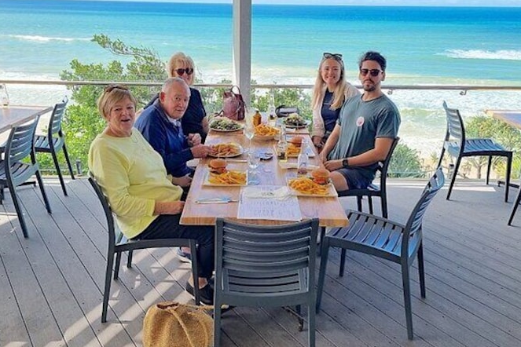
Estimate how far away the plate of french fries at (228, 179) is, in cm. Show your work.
Edge pixels: (204, 182), (246, 182)
True size ≈ 21.6 cm
Size in pixels = 246 − 204 = 42 px
Focal length ≈ 450 px
Depth = focal length × true size / size in pixels = 450 × 21.6 / 42 = 231.4 cm
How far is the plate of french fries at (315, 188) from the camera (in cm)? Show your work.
Edge pixels: (287, 185), (333, 187)
True size ≈ 22.4 cm
Size in pixels = √((333 − 287)² + (187 − 185)²) = 46 px
Depth = focal length × true size / size in pixels = 450 × 22.4 / 46 = 219.1 cm
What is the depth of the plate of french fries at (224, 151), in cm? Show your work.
Edge pixels: (211, 150), (242, 150)
True size ≈ 19.2 cm
Size in pixels = 242 − 211 = 31 px
Depth = focal length × true size / size in pixels = 450 × 19.2 / 31 = 278.7 cm
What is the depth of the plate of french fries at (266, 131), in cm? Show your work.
Edge pixels: (253, 131), (279, 135)
True size ≈ 18.6 cm
Size in pixels = √((279 − 253)² + (135 − 131)²) = 26 px
Depth = focal length × true size / size in pixels = 450 × 18.6 / 26 = 321.9 cm
